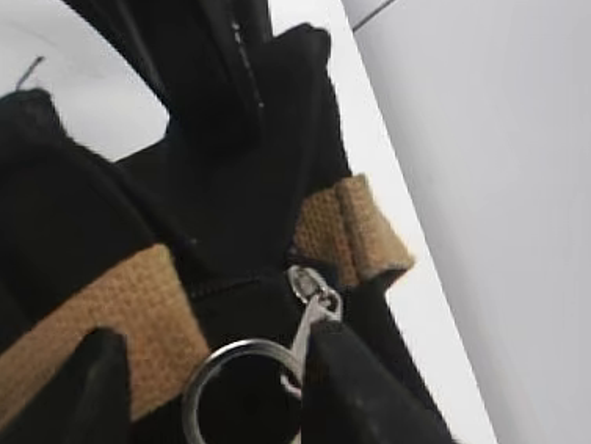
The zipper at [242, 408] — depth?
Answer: Close to 14.1 centimeters.
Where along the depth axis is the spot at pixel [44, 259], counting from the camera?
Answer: Close to 14.4 centimeters.
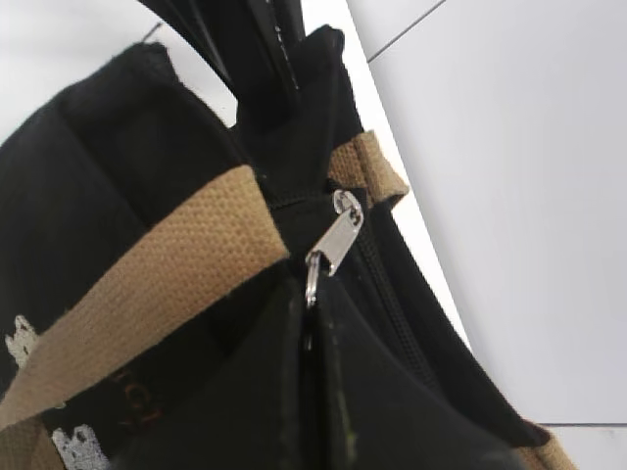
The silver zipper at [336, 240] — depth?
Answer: Close to 13.0 centimeters.
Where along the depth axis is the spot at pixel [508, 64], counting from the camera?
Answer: Close to 42.8 centimeters.
